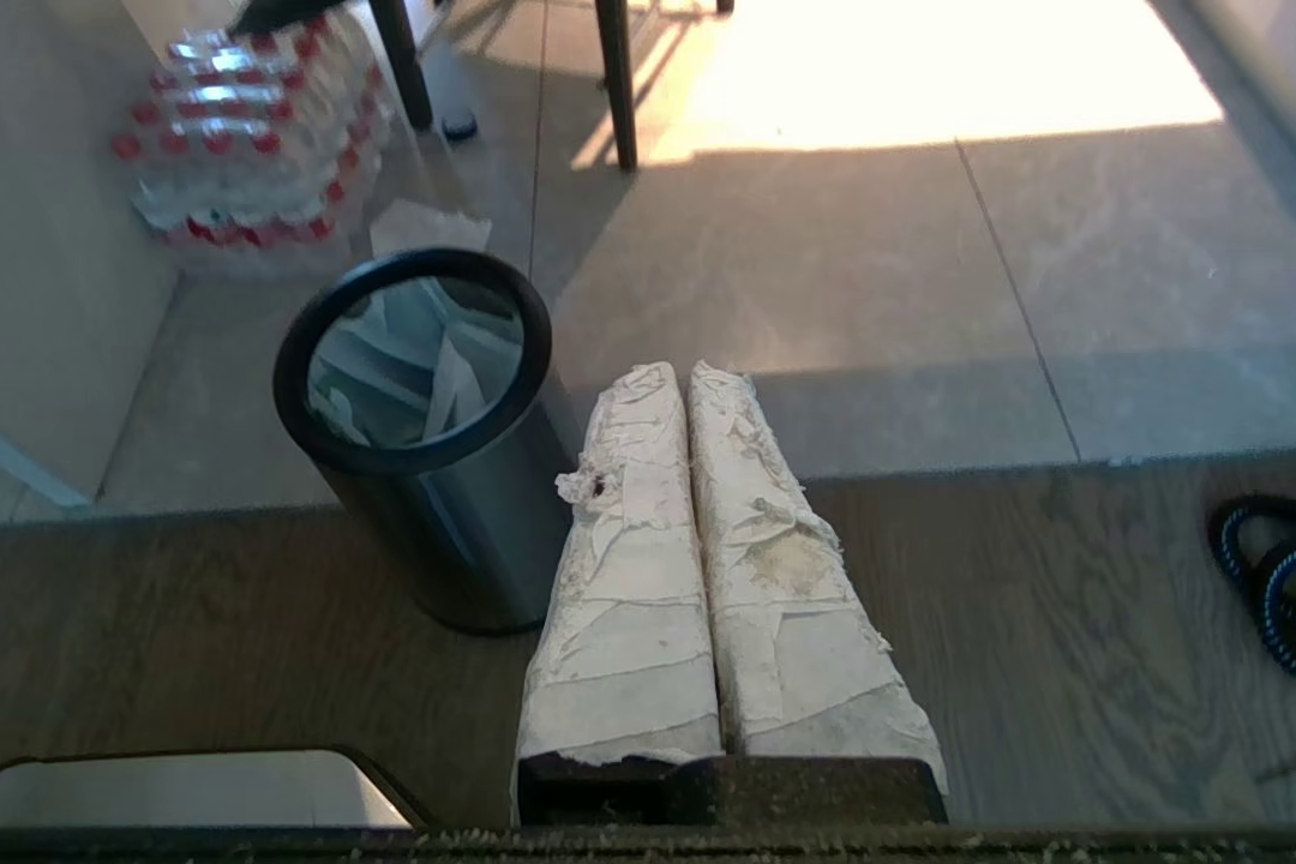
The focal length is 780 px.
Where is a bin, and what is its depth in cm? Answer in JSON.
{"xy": [448, 511], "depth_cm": 55.9}
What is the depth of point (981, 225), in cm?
100.5
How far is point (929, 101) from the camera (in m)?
1.14
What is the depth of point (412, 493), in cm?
52.7
